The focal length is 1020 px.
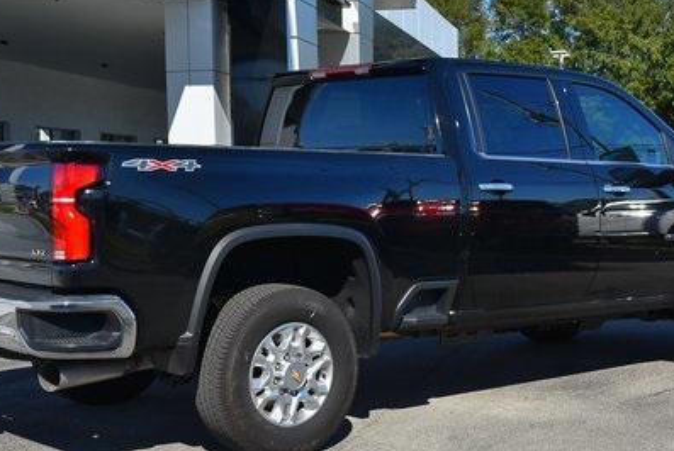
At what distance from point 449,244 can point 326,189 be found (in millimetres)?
830

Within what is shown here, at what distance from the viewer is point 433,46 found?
33.6 m

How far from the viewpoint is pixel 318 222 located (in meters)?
5.07

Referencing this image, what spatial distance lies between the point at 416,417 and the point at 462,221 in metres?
1.23

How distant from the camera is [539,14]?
171 ft

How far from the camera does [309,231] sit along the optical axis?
5.01 meters

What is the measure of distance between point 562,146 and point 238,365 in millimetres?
2571

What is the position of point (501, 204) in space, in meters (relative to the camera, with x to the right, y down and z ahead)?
(0.93, -0.12, 5.72)

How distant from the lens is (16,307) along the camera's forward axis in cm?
450

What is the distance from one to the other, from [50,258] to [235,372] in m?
1.00

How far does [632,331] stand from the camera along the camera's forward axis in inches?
353

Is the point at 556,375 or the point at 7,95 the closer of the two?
the point at 556,375

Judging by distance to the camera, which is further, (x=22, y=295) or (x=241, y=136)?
(x=241, y=136)

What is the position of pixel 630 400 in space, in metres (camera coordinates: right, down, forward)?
(1.82, 1.09, 6.27)

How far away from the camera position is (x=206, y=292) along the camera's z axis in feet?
15.6

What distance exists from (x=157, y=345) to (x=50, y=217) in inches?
29.2

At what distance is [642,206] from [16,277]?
12.7 ft

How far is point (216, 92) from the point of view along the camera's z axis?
650 inches

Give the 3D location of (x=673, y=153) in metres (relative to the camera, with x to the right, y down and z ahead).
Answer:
(2.30, -0.49, 6.91)

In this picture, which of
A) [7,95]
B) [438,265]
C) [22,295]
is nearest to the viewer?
[22,295]

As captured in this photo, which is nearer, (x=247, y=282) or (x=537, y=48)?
(x=247, y=282)

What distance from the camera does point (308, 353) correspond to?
16.8 ft

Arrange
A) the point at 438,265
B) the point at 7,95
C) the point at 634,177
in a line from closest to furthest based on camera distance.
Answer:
the point at 438,265 → the point at 634,177 → the point at 7,95
